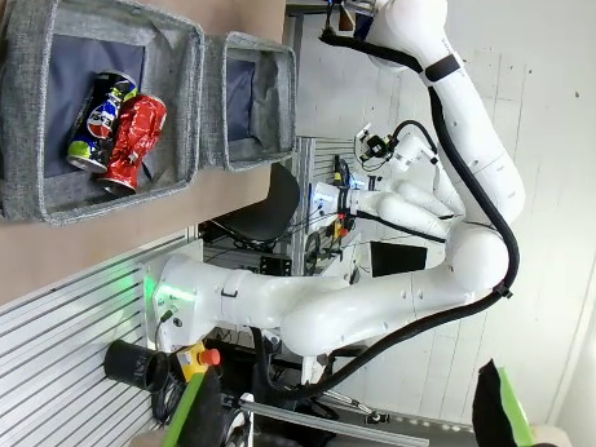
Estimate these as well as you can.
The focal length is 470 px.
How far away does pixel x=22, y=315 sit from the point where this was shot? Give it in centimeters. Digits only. 60.4
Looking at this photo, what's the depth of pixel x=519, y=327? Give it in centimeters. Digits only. 337.9
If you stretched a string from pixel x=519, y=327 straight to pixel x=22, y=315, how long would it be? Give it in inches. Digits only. 141.3
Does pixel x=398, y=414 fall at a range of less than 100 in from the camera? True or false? False
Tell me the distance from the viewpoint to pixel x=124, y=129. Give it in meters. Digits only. 0.539
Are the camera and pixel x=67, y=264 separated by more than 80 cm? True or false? False
